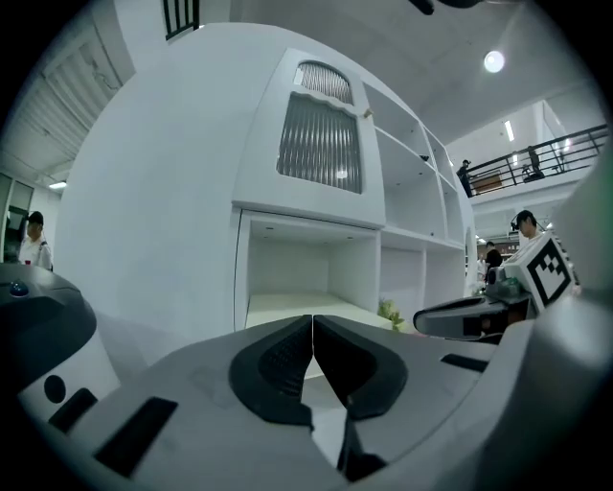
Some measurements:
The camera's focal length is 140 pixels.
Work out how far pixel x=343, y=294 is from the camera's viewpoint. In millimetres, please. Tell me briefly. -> Pixel x=343, y=294 has a depth from the camera of 394 millimetres.
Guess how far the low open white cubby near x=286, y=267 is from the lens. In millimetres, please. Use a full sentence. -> Measured from the camera, the low open white cubby near x=286, y=267 is 456 millimetres away.
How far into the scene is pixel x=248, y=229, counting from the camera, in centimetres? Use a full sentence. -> From the viewpoint of this photo, pixel x=248, y=229 is 21.2 centimetres away.
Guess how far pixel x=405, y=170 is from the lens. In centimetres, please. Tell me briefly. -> Pixel x=405, y=170 lies at roughly 50.3 centimetres from the camera.
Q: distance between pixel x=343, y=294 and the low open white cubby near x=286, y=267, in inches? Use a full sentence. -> Measured point to point, pixel x=343, y=294 and the low open white cubby near x=286, y=267 are 7.6 inches apart.
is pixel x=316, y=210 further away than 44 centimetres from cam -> nope
